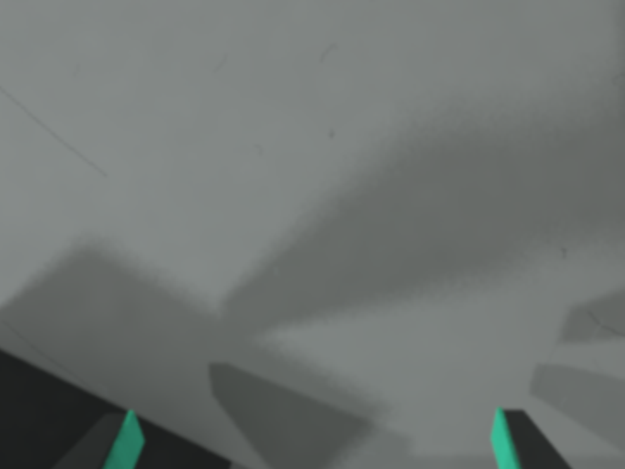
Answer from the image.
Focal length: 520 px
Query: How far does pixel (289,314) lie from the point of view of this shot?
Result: about 16.1 cm
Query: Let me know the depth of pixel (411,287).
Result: about 15.3 cm
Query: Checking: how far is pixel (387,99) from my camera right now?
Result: about 13.1 cm
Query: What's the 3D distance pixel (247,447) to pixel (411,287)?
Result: about 8.7 cm
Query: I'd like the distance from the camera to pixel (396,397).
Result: about 17.1 cm
